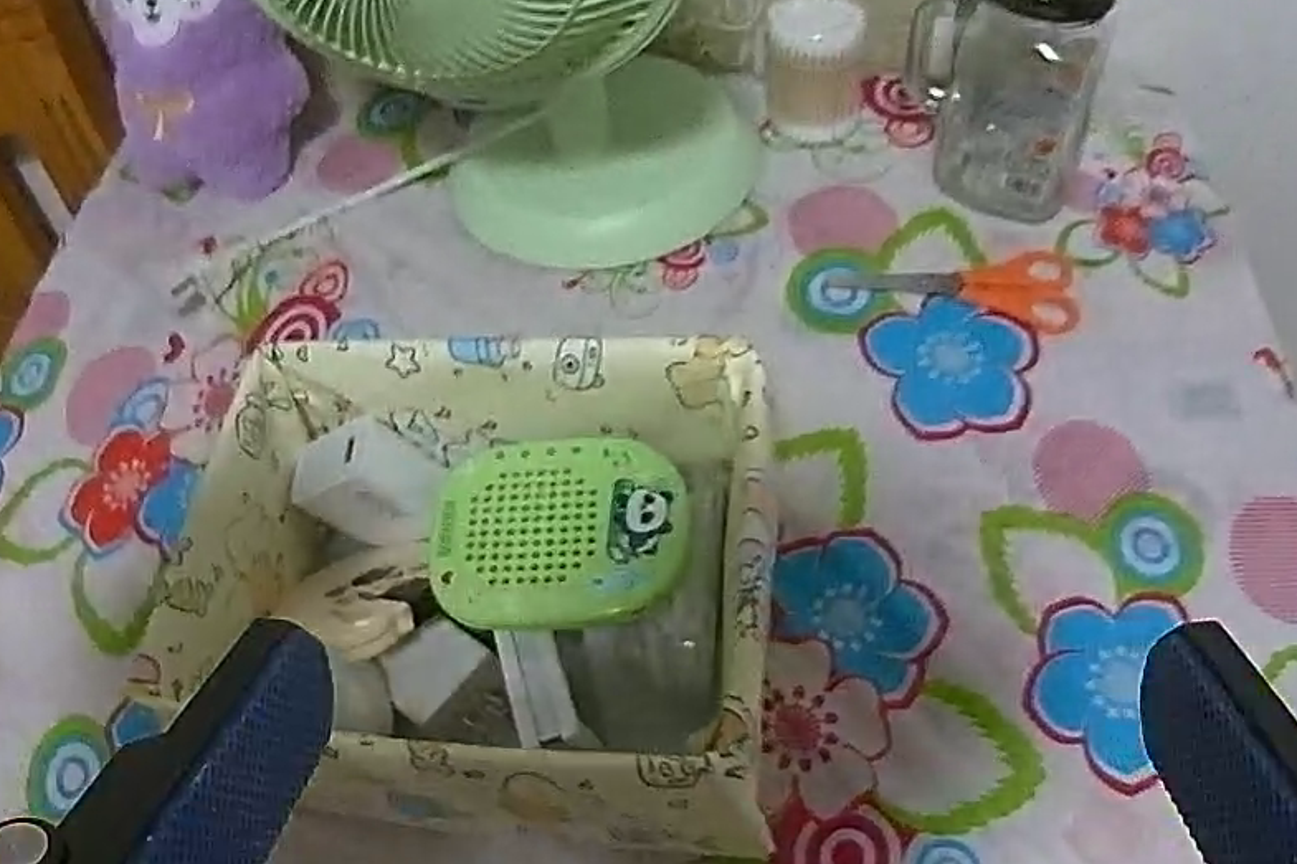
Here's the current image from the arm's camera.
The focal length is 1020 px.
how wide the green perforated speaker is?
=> 91mm
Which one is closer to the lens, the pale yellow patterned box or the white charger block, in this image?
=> the pale yellow patterned box
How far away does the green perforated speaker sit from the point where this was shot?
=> 336mm
